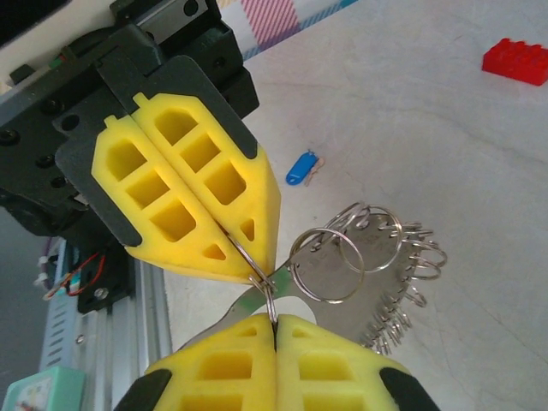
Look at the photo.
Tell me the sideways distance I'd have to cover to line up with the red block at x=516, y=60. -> Right 0.253 m.
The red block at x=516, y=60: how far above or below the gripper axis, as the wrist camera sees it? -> Up 0.056 m.
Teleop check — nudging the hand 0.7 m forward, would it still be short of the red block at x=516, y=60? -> No.
